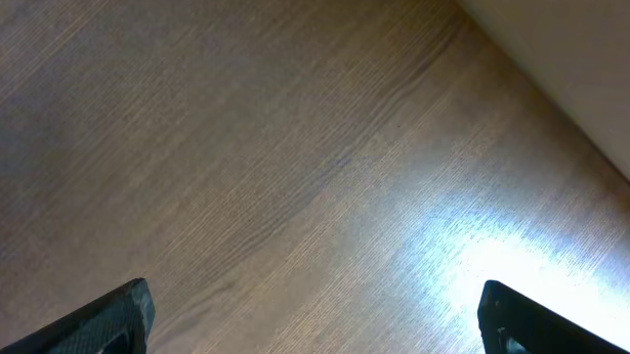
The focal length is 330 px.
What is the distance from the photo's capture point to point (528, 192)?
36.4 centimetres

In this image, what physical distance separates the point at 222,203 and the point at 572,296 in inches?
15.69

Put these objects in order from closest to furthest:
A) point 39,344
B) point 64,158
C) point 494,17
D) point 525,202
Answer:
point 39,344, point 64,158, point 494,17, point 525,202

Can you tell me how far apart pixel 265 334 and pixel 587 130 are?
1.341 feet

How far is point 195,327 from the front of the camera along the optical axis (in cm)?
32.4

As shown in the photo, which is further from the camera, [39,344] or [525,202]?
[525,202]

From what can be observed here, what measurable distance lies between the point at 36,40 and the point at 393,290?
0.422 metres

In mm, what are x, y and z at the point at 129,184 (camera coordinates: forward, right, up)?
(316, -177, -7)

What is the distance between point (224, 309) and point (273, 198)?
4.66 inches

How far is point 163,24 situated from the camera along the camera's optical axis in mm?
320

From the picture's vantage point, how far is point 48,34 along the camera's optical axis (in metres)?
0.308

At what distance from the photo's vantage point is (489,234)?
359mm

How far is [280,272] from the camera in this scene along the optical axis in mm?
333

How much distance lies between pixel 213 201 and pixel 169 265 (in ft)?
0.245

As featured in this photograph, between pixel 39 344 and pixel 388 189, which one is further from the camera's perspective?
pixel 388 189

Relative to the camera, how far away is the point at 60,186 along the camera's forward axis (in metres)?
0.309

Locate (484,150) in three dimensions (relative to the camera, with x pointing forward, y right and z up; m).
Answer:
(0.358, 0.183, 0.028)

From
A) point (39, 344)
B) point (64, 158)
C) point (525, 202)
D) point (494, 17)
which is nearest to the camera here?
point (39, 344)

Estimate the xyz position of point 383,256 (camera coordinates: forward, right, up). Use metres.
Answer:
(0.345, 0.071, -0.082)

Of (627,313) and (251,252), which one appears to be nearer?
(251,252)

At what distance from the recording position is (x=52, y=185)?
0.308 meters

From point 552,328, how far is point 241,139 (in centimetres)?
29.6

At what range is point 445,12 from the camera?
35.2 centimetres
